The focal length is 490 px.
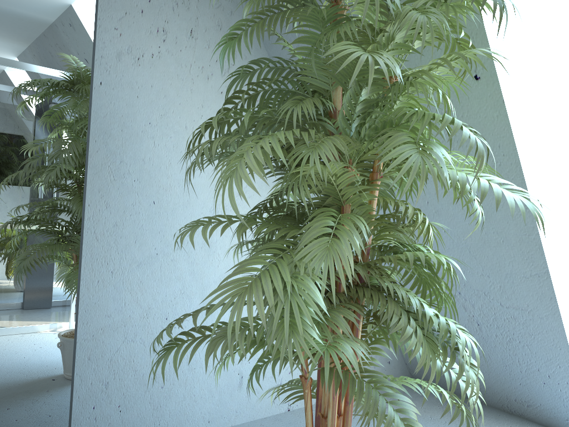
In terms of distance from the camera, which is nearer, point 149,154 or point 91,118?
point 91,118

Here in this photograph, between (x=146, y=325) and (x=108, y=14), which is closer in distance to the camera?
(x=108, y=14)

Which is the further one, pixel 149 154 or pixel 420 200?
pixel 420 200

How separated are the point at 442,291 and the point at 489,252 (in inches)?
40.9

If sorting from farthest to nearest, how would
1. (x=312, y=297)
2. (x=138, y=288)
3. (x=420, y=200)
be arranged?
(x=420, y=200) > (x=138, y=288) > (x=312, y=297)

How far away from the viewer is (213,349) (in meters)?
1.22

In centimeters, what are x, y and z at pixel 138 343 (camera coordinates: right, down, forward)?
(-63, 56, 212)

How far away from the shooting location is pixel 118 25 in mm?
2012

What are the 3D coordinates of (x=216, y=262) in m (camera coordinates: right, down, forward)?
(-0.32, 0.23, 2.35)

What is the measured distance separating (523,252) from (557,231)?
0.58 ft

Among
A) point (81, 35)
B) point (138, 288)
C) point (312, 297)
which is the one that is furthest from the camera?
point (138, 288)

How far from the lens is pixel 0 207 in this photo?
1782 mm

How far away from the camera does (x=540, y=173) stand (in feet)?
6.57

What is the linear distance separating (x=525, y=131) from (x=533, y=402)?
1582mm

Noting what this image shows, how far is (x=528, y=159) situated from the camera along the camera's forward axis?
1.93m

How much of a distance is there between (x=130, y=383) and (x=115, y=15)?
5.03ft

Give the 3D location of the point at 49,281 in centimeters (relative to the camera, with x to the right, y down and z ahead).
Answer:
(-91, 26, 190)

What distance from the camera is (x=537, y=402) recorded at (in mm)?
2630

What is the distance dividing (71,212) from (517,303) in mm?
2014

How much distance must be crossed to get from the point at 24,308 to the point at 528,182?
6.54 ft

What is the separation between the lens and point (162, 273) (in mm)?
2177

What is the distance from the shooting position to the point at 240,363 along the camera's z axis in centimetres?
246

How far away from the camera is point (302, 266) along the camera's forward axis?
1054 millimetres
